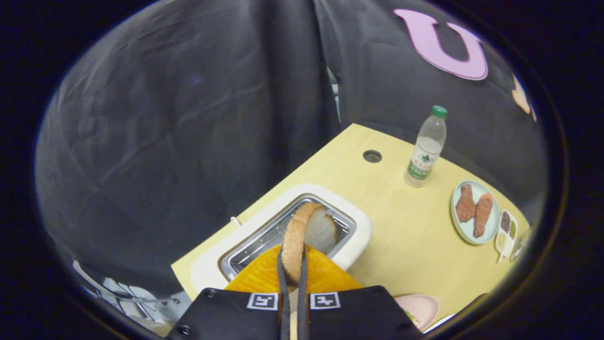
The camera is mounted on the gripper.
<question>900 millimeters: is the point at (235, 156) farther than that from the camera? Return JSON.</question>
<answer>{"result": false}</answer>
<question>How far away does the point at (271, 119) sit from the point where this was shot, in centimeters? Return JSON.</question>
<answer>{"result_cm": 53}</answer>
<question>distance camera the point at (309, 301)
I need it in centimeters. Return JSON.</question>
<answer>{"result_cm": 6}</answer>
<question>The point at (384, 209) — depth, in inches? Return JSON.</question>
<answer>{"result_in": 14}</answer>
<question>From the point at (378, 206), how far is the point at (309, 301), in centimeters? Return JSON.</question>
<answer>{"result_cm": 34}</answer>
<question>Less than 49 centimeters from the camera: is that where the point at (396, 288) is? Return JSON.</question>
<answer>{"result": true}</answer>
